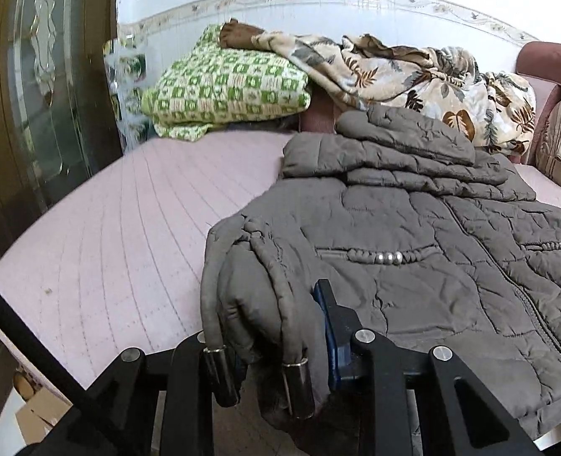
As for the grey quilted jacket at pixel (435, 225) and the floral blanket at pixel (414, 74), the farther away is the floral blanket.
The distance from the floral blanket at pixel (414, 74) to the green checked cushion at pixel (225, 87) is fifty-six centimetres.
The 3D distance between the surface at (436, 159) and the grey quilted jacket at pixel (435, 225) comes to seventeen centimetres.
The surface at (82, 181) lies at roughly eighty-four centimetres from the camera.
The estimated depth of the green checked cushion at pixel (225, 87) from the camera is sixty-two centimetres.
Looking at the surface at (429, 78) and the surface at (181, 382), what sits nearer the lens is the surface at (181, 382).
